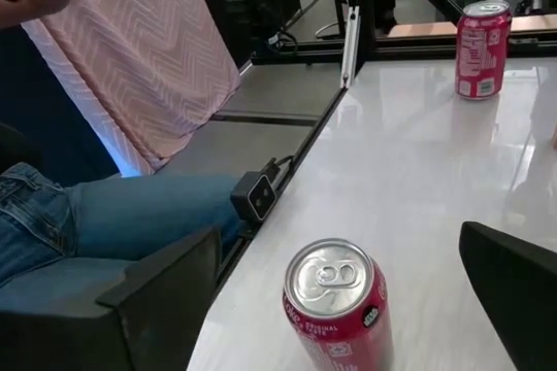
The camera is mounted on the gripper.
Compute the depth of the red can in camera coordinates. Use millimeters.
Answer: 188 millimeters
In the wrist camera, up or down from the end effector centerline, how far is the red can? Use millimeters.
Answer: down by 71 millimeters
